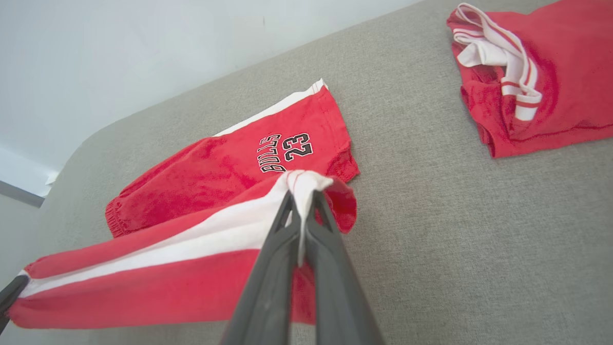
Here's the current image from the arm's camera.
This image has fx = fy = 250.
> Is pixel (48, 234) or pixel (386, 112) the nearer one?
In the depth comparison of pixel (48, 234) and pixel (386, 112), the closer one is pixel (386, 112).
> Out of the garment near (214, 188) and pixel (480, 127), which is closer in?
Measured from the camera, the closer of the garment near (214, 188) and pixel (480, 127) is pixel (480, 127).
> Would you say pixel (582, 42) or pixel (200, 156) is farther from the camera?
Of pixel (582, 42) and pixel (200, 156), the one farther from the camera is pixel (200, 156).
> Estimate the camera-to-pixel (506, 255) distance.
From the viewpoint of this photo, pixel (506, 255) is 6.8 inches away.
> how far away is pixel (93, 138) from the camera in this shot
The distance between the lens and pixel (93, 138) is 22.1 inches.
